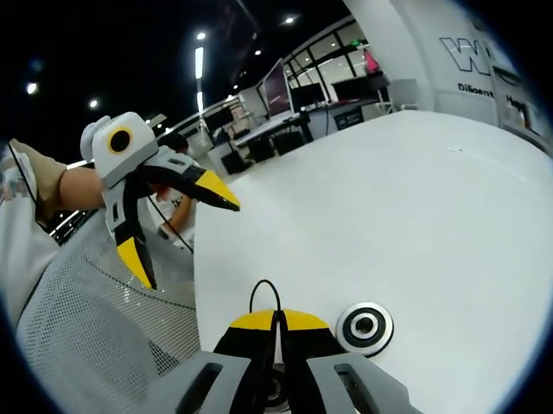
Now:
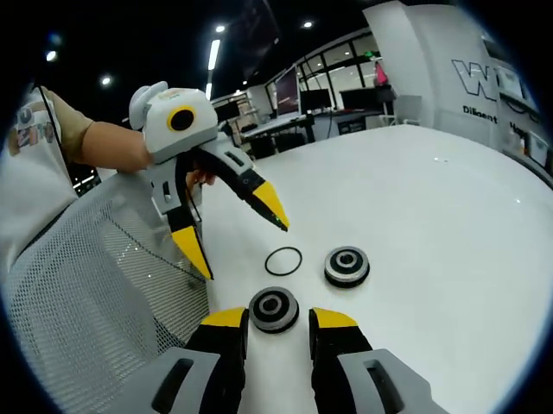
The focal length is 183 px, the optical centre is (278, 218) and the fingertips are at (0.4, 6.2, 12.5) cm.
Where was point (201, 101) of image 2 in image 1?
[134, 120]
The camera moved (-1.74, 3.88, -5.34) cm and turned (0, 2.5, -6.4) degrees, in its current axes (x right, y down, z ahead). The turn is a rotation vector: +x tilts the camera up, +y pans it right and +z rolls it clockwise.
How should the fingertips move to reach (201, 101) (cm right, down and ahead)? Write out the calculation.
In image 1: (134, 120)
Lens distortion: too large to triangulate
Depth ~ 13.4 cm
Right of the camera ~ -7.2 cm
Down from the camera ~ -10.9 cm
Offset = (right, down, depth) - fingertips = (-7.2, -10.9, 13.4) - (0.4, 6.2, 12.5) = (-7.6, -17.1, 0.9) cm
Between the fingers? no
